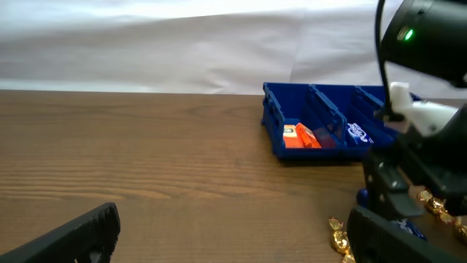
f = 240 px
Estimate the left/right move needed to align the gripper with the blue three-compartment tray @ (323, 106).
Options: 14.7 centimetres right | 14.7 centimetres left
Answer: 14.7 centimetres right
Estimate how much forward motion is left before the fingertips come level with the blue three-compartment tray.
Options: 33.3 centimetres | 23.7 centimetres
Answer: 33.3 centimetres
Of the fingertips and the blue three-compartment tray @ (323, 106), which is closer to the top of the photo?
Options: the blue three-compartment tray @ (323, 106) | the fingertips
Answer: the blue three-compartment tray @ (323, 106)
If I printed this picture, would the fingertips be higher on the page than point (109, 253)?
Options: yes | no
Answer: yes
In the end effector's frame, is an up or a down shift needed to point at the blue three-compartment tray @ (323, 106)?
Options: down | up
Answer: down
